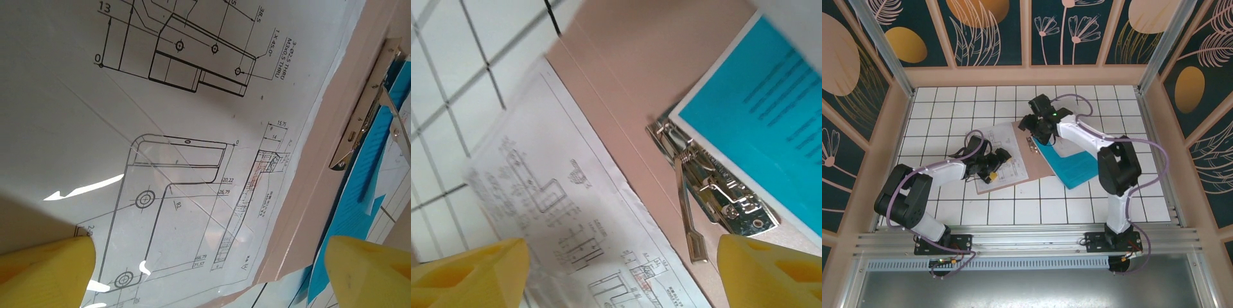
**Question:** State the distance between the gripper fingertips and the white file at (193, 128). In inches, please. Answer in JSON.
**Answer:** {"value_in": 1.8}

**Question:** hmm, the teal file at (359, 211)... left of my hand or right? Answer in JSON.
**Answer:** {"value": "right"}

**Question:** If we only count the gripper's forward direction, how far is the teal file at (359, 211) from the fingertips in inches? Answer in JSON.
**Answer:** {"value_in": 6.8}

